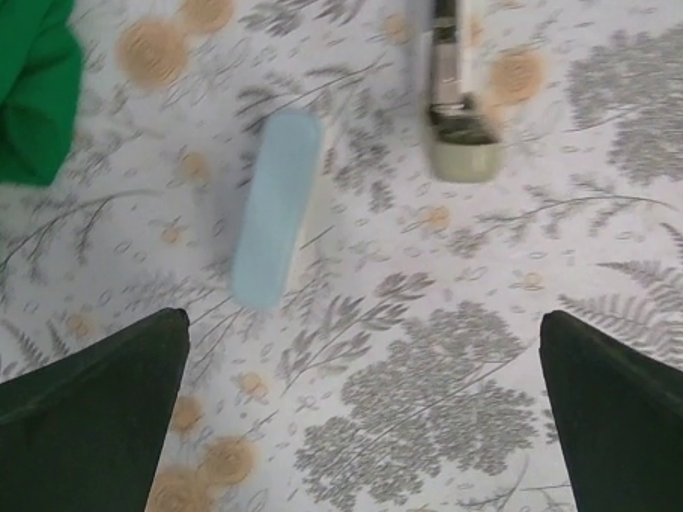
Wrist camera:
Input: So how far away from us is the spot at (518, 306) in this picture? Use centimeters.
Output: 33.5 centimeters
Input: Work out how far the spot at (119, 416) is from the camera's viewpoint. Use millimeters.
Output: 114 millimeters
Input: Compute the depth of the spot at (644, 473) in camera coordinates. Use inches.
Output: 3.6 inches
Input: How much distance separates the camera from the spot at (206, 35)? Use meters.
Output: 0.330 meters
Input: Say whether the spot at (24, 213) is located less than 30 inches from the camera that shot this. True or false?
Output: True
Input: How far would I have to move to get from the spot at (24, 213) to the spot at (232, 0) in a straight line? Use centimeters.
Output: 17.1 centimeters
